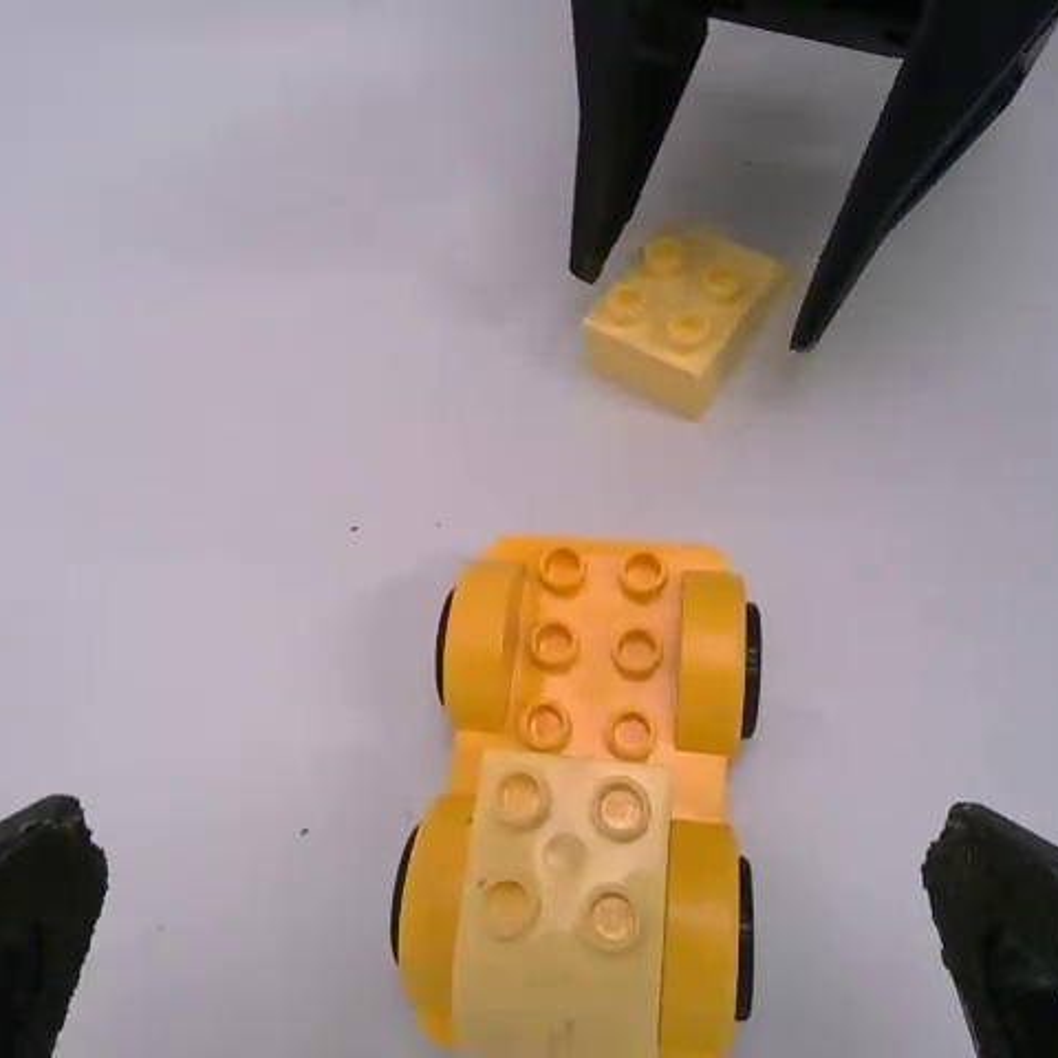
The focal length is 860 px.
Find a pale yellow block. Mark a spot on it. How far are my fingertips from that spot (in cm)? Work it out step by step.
Where the fingertips would meet: pixel (510, 849), depth ≈ 9.5 cm
Pale yellow block: pixel (671, 329), depth ≈ 19.2 cm
Ahead = object depth − fingertip depth = 19.2 − 9.5 = 9.7 cm
Right of the fingertips ≈ 3.6 cm
Down from the fingertips ≈ -8.1 cm
Straight-line distance = √(ahead² + right² + down²) = √(9.7² + 3.6² + (-8.1)²) = 13.1 cm
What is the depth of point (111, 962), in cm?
17.7
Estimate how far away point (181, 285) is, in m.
0.255
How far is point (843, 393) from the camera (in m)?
0.205
